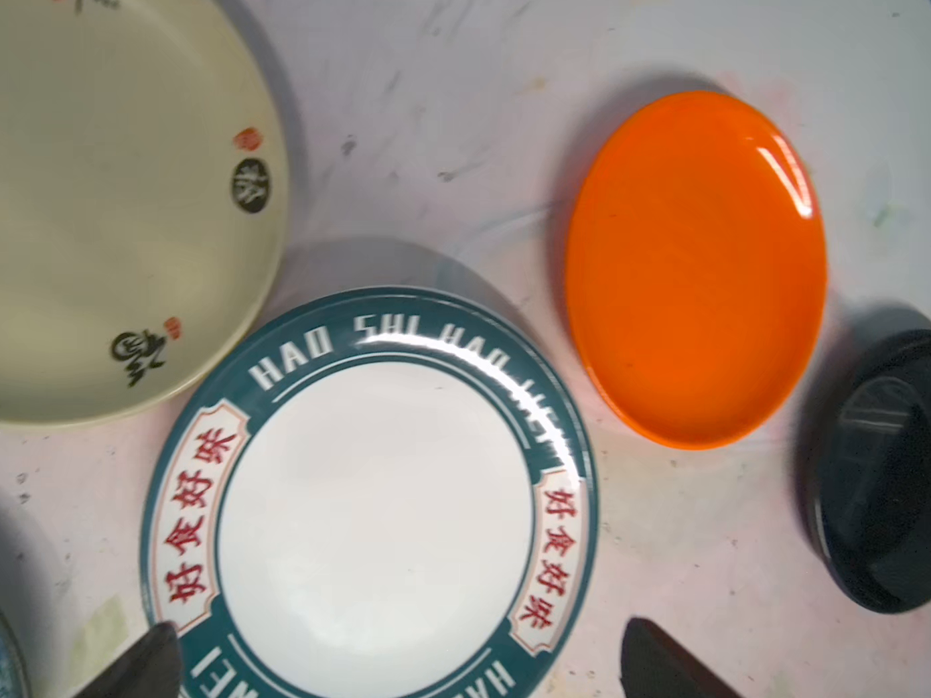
lens-to-cream plate located at [15, 171] distance (metres): 0.151
the cream plate located at [15, 171] horizontal offset from tool tip (metres; use signs: + is left): 0.129
EE-frame vertical error the cream plate located at [15, 171] (metres; count down as positive): -0.077
